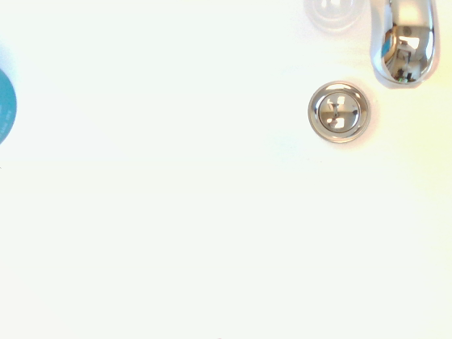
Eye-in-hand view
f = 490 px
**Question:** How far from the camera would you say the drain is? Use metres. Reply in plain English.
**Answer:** Close to 0.395 metres.

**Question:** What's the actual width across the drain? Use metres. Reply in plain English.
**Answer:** roughly 0.049 metres

